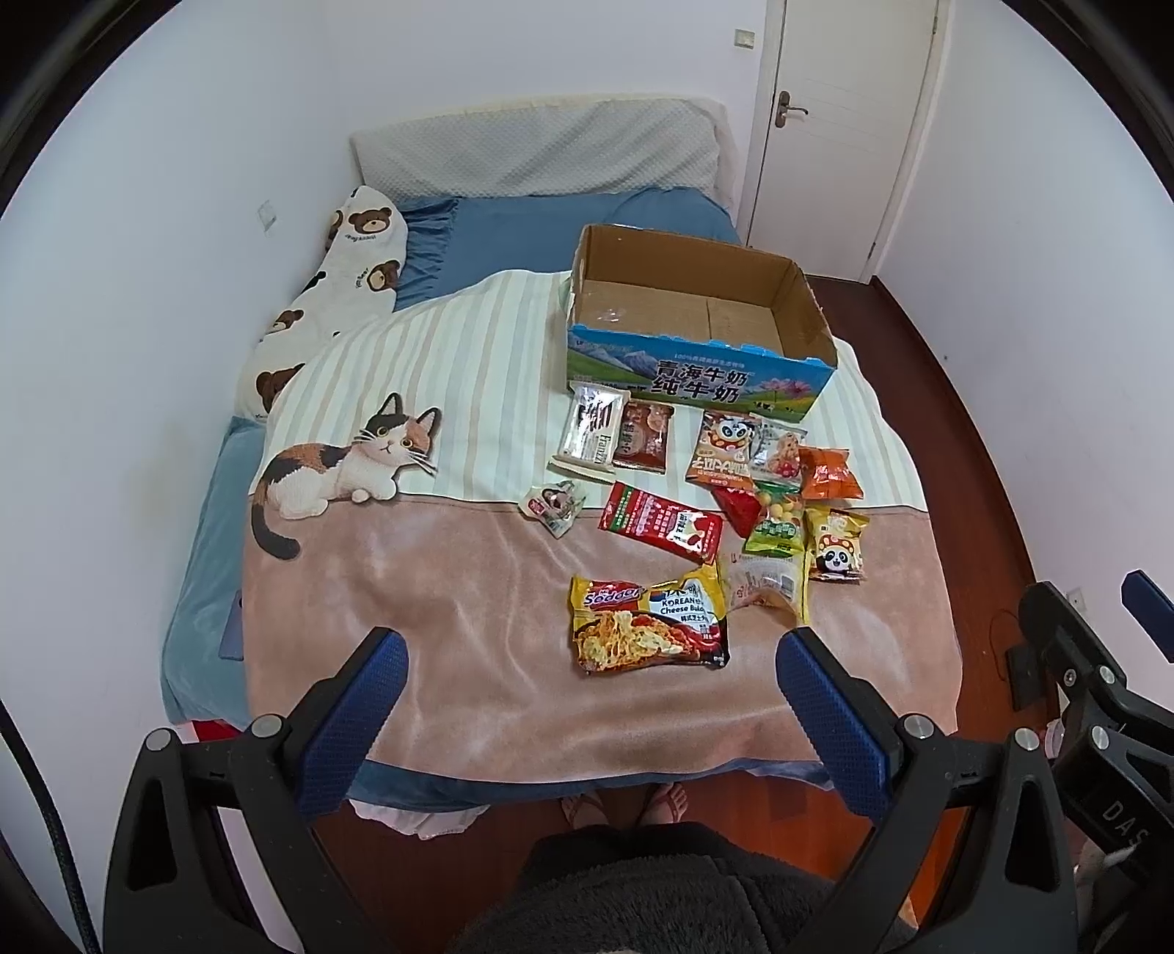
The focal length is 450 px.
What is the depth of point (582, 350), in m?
0.440
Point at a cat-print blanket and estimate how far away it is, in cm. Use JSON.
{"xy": [446, 564], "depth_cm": 39.3}
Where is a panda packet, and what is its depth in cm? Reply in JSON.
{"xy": [837, 558], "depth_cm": 39.3}
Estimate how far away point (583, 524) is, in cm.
41.5
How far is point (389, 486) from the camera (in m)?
0.425
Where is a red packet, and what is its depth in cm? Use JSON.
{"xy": [637, 514], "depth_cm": 41.6}
